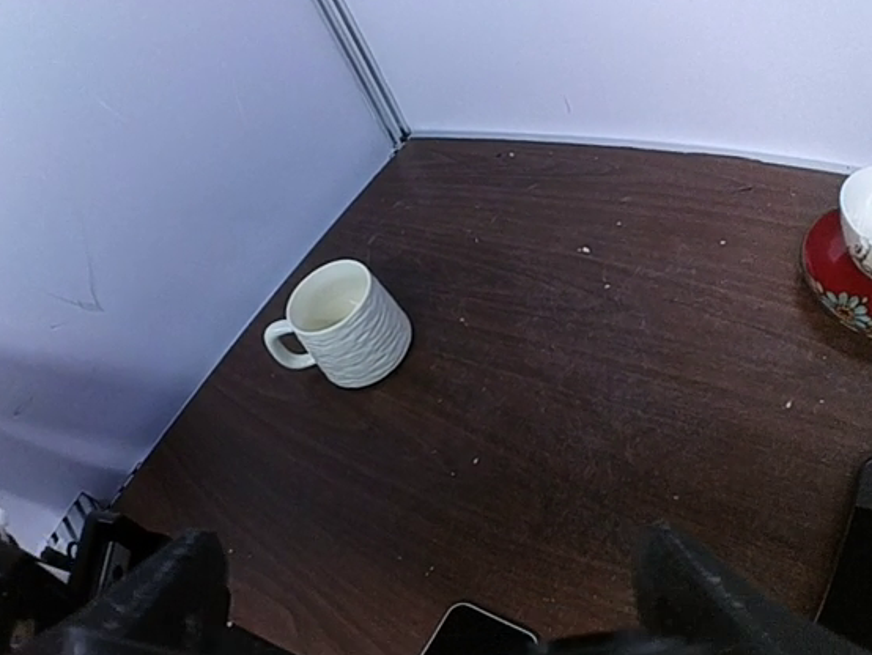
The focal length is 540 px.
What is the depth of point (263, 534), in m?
0.432
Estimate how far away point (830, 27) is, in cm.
36.5
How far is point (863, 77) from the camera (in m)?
0.373
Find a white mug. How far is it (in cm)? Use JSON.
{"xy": [354, 333], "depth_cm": 46.4}
